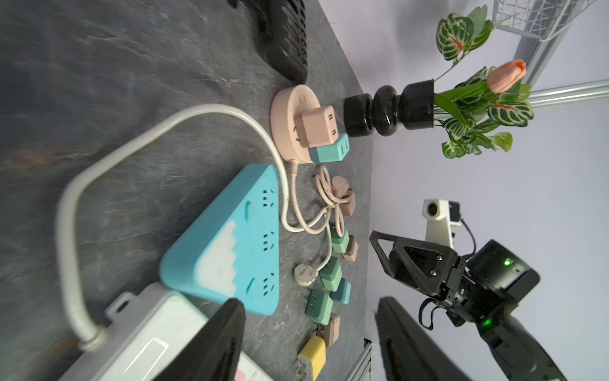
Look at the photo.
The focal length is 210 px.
Query: Which sideways error, left or right from the camera's view, does the vase have when the gripper is the reference?
Result: Right.
Query: If detections are sorted by top-left-origin y in ascending order, which comes first, the vase or the yellow plug?
Result: The vase.
